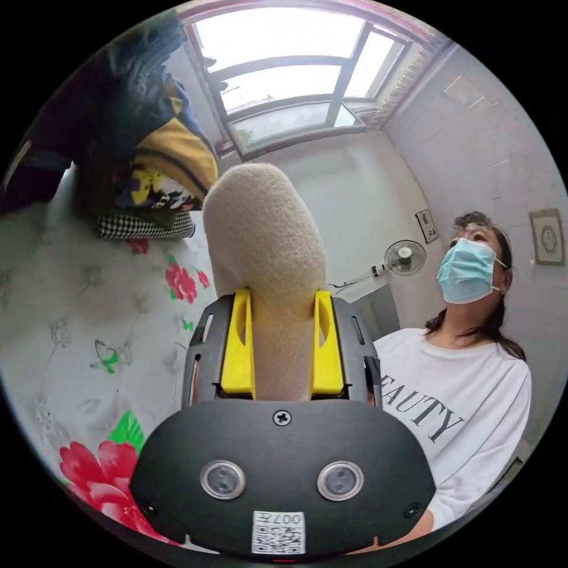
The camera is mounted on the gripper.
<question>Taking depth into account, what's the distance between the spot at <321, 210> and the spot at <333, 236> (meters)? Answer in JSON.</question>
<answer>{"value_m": 0.38}</answer>
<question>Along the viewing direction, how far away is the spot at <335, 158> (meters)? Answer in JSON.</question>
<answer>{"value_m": 1.87}</answer>
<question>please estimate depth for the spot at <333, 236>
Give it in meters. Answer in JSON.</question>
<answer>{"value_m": 2.07}</answer>
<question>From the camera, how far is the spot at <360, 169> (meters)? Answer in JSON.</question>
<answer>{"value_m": 1.89}</answer>
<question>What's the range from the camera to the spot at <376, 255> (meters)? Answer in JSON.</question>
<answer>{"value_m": 2.08}</answer>
